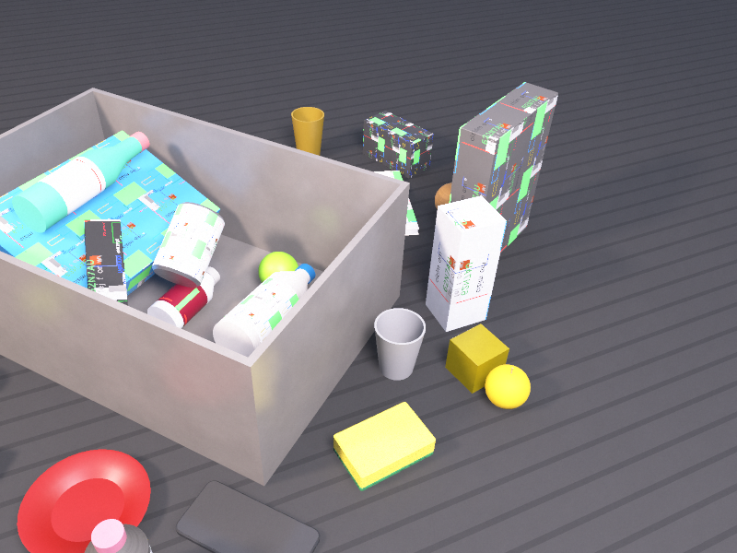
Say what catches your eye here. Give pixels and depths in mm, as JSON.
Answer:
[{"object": "bottle", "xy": [75, 183], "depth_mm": 955}, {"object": "cup", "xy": [308, 129], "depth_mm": 1353}, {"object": "box", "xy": [505, 155], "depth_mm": 1008}, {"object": "can", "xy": [189, 244], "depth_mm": 962}]

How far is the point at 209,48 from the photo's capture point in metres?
1.848

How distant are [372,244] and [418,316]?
4.99 inches

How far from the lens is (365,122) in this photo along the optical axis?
1.394m

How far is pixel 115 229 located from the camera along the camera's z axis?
95.9cm

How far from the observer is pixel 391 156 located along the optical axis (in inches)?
54.43

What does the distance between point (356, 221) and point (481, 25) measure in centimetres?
128.8

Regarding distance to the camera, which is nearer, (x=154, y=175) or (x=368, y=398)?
(x=368, y=398)

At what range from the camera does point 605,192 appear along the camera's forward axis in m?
1.367

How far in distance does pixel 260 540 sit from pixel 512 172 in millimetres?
661

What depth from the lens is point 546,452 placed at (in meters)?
0.881

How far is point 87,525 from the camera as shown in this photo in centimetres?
77.5

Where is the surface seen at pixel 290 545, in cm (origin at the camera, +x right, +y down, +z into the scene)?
(-8.9, 30.7, 76.2)

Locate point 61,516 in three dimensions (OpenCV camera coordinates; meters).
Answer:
(-0.360, 0.281, 0.783)

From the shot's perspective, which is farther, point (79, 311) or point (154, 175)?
point (154, 175)

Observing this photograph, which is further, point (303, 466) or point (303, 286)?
point (303, 286)

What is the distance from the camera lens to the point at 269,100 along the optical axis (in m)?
1.620

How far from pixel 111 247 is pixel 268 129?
0.655 m
